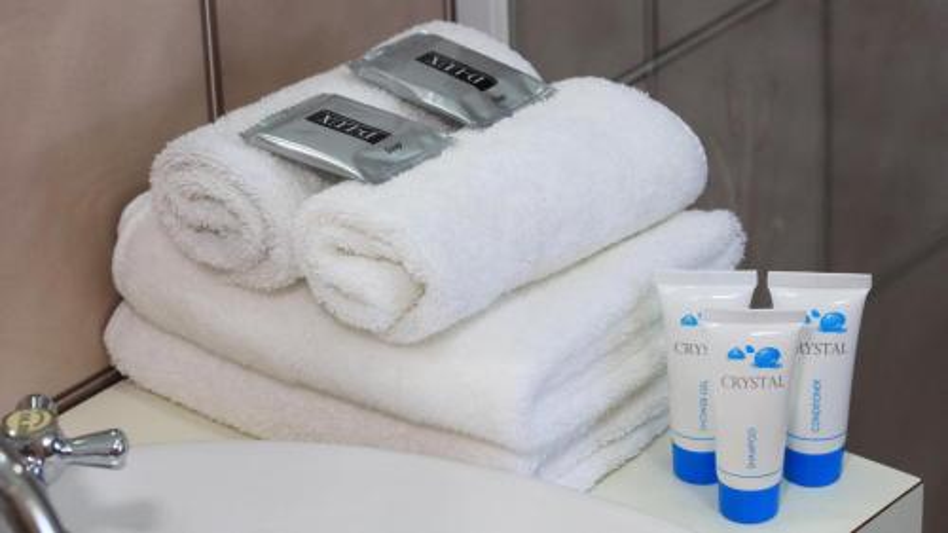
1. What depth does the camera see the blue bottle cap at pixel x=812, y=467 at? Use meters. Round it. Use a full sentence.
Looking through the camera, the blue bottle cap at pixel x=812, y=467 is about 1.2 metres away.
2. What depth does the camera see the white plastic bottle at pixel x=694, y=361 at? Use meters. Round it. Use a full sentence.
Looking through the camera, the white plastic bottle at pixel x=694, y=361 is about 1.2 metres away.
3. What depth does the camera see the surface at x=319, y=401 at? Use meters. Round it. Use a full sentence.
Looking through the camera, the surface at x=319, y=401 is about 1.3 metres away.
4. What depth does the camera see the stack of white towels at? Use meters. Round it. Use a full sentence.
Looking through the camera, the stack of white towels is about 1.2 metres away.
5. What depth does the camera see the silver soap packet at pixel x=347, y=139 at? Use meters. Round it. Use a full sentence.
Looking through the camera, the silver soap packet at pixel x=347, y=139 is about 1.3 metres away.
